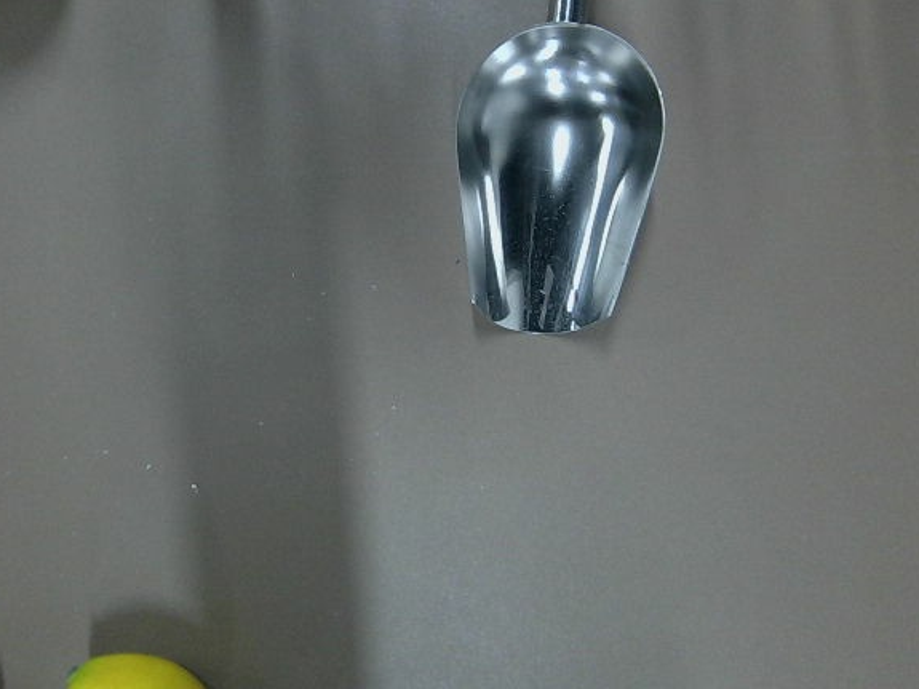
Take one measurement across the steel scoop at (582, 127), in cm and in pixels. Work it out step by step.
Real span ≈ 9.5 cm
Edge pixels: (456, 127), (664, 127)
Span in the image = 664 − 456 = 208 px
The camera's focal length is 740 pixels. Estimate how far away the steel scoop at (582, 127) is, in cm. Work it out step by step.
Distance = focal length × real span ÷ span in the image = 740 × 9.5 ÷ 208 = 33.8 cm
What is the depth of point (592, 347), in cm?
37.7
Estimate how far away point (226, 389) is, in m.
0.388
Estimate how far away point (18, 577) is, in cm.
39.3
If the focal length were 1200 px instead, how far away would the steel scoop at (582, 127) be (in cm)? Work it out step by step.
Distance = focal length × real span ÷ span in the image = 1200 × 9.5 ÷ 208 = 54.8 cm
